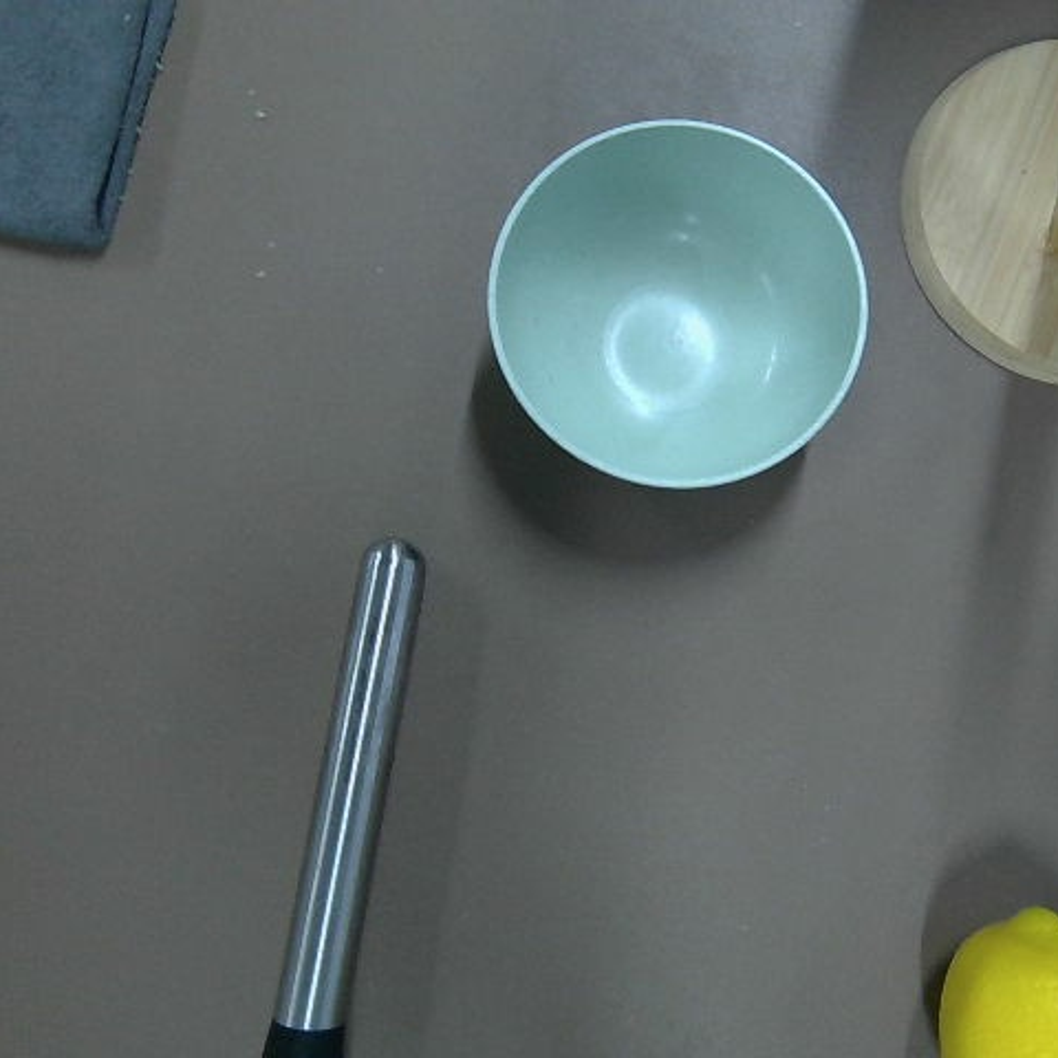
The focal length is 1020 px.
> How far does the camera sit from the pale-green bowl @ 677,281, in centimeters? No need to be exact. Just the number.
40
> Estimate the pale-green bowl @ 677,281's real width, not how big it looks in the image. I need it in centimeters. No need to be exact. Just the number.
13
